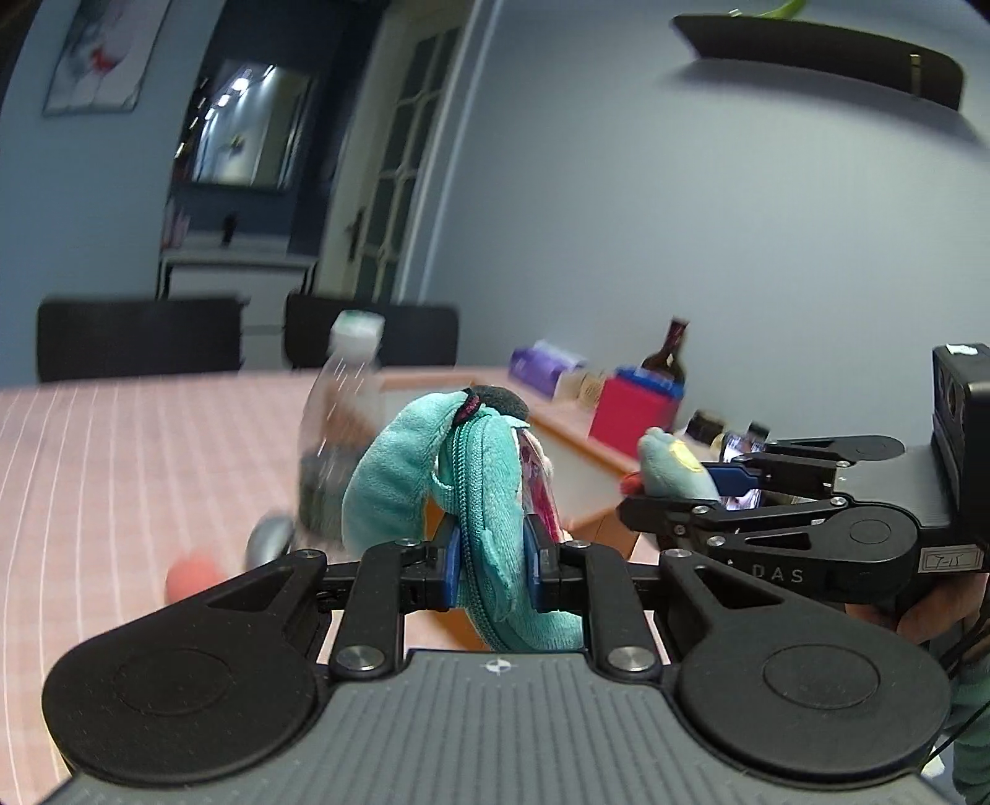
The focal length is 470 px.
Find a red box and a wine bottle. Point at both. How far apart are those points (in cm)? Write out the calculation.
Red box: pixel (630, 409), depth ≈ 75.9 cm
Wine bottle: pixel (665, 361), depth ≈ 82.7 cm
Difference across the image ≈ 12.7 cm
Depth difference = 82.7 - 75.9 = 6.8 cm
Distance = sqrt(difference across the image^2 + depth difference^2) = sqrt(12.7^2 + 6.8^2) = 14.4 cm
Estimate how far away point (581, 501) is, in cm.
47.2
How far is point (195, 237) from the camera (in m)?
1.913
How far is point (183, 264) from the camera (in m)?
1.565
